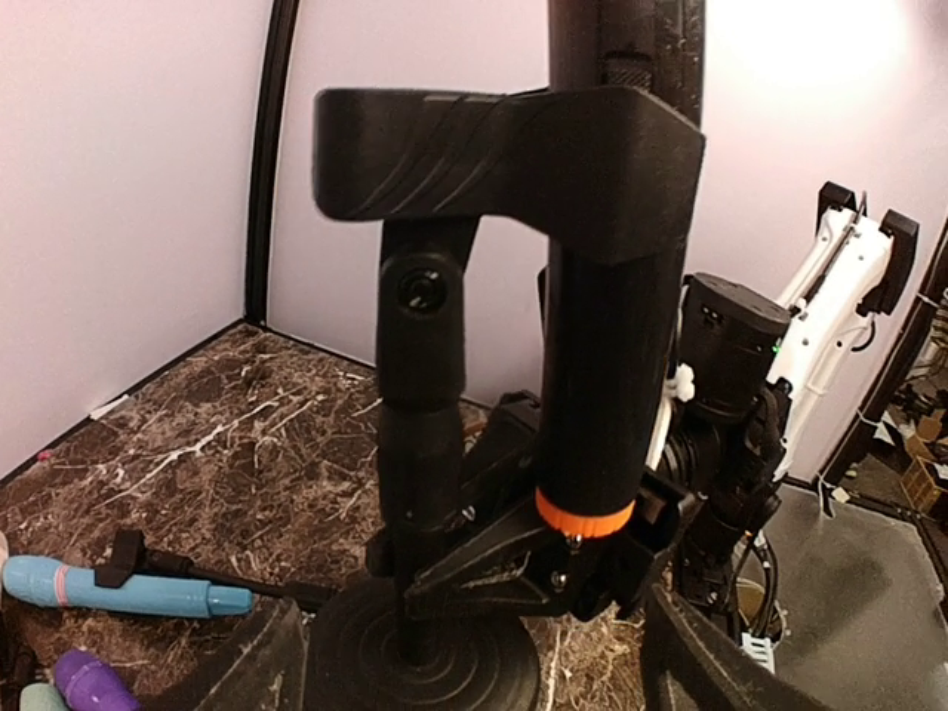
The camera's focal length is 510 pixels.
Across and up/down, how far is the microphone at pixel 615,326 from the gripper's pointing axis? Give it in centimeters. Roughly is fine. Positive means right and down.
(3, -5)
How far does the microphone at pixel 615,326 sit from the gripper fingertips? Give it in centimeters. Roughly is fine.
7
